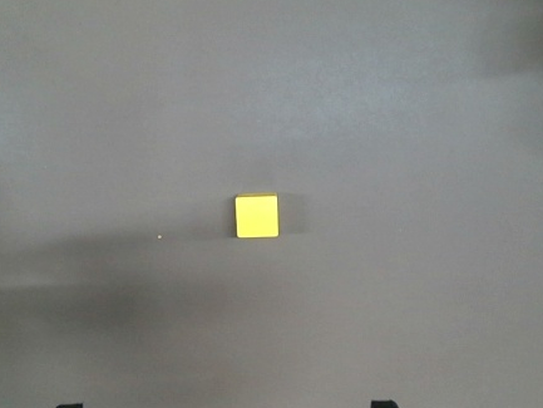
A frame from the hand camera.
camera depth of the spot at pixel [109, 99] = 24.1 inches
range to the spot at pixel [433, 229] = 24.7 inches
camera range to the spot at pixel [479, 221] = 24.7 inches
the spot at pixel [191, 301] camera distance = 25.3 inches
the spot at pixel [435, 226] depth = 24.7 inches
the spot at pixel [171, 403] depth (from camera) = 26.0 inches
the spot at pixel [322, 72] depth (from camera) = 23.9 inches
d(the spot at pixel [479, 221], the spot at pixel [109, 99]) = 19.5 inches
